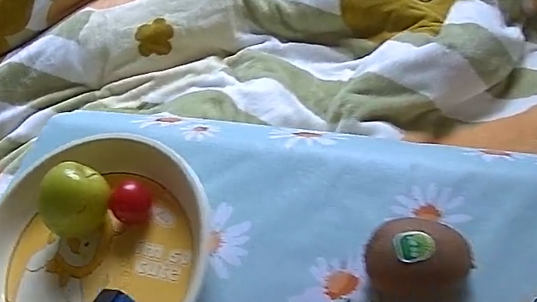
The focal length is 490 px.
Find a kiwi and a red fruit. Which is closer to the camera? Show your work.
Kiwi: at (414, 256), depth ~ 27.6 cm
Red fruit: at (129, 198), depth ~ 32.5 cm
Depths: 27.6 < 32.5
Closer: kiwi
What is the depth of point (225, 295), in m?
0.310
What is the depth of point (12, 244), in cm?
33.1
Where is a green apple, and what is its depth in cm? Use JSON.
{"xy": [71, 191], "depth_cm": 30.6}
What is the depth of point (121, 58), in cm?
72.8
